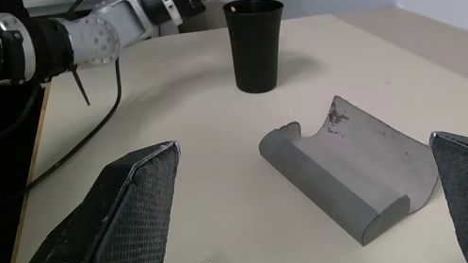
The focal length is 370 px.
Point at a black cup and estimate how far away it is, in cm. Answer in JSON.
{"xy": [256, 59], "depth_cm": 49.8}
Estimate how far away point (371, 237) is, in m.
0.29
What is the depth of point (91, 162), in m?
0.40
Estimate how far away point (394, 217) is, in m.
0.31
